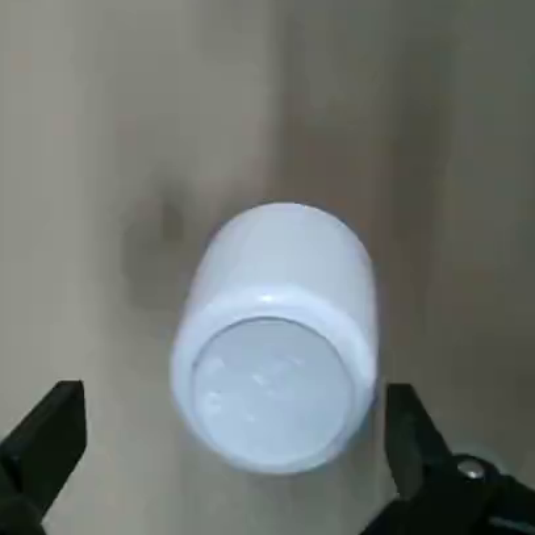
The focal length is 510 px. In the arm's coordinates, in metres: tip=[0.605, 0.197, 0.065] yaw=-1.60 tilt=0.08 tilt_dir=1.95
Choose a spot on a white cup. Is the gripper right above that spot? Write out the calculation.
White cup: at (276, 347)
Spot straight below the gripper: (238, 392)
Offset right in the picture ≈ 0.013 m
Offset up in the picture ≈ 0.023 m
Picture right, in the arm's axes = (cos(yaw), sin(yaw)) = (cos(-1.60), sin(-1.60)) = (-0.029, -1.000)
Picture up, in the arm's axes = (-sin(yaw), cos(yaw)) = (1.000, -0.029)
Move = offset right × picture right + offset up × picture up = 0.013 × (-0.029, -1.000) + 0.023 × (1.000, -0.029) = (0.023, -0.014) m
Target = tip + move = (0.605, 0.197) + (0.023, -0.014) = (0.628, 0.183) m
Length of the move = √(0.023² + (-0.014)²) = 0.027 m
Lined up (within 0.02 m)? 0.027 ≥ 0.02, so no
